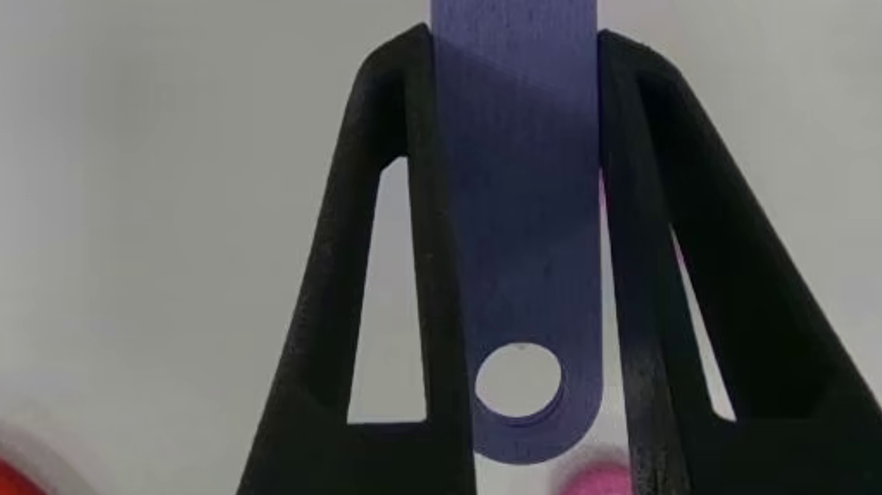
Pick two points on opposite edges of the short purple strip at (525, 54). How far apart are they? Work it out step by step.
Actual span ≈ 1.7 cm
Endpoints: (438, 56), (596, 54)
Span in pixels = √((596 − 438)² + (56 − 54)²) = 158 px
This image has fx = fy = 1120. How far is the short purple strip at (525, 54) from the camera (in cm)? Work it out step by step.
Distance = focal length × actual span ÷ span in pixels = 1120 × 1.7 ÷ 158 = 12.1 cm
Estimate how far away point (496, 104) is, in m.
0.121
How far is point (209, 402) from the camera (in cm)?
18.5
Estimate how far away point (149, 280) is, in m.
0.186
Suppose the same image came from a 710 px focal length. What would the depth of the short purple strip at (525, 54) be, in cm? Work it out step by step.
Distance = focal length × actual span ÷ span in pixels = 710 × 1.7 ÷ 158 = 7.6 cm
